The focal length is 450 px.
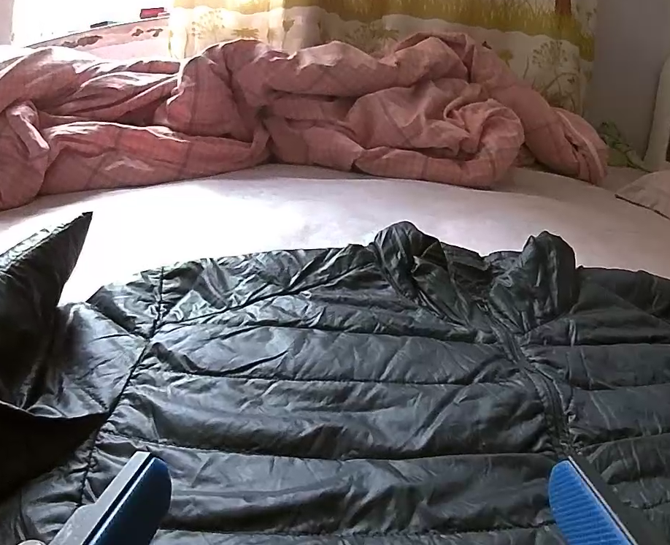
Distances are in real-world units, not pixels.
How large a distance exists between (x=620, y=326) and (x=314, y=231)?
29.1 cm

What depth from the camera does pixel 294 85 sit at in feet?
2.265

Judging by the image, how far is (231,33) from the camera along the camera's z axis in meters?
1.086

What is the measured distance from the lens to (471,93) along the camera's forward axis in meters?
0.798

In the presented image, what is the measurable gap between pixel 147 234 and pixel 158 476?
359 millimetres

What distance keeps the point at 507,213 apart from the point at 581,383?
1.257 feet

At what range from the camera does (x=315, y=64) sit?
0.691m

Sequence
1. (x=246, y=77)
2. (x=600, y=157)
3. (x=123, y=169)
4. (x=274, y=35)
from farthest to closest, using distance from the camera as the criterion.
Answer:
(x=274, y=35) > (x=600, y=157) > (x=246, y=77) > (x=123, y=169)

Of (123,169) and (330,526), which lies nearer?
(330,526)

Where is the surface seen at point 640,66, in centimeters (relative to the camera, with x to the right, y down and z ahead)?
(98.6, -72.4, 111.8)

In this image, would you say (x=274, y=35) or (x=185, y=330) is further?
(x=274, y=35)

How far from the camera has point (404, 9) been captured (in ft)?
3.411

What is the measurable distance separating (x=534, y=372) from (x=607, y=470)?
7.3 centimetres

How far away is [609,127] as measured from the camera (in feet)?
3.954

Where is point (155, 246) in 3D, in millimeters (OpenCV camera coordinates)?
(-165, -27, 392)

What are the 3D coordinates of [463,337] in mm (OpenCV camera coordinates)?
(73, 36, 247)

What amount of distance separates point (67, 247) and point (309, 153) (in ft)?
1.667

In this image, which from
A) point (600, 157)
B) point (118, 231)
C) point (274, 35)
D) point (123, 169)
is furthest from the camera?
point (274, 35)

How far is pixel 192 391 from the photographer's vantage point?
0.628 feet

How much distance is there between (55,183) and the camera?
55.0 cm

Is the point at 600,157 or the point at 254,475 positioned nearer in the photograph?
the point at 254,475

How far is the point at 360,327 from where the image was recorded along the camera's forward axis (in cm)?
24.8

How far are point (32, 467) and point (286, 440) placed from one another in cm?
10.8
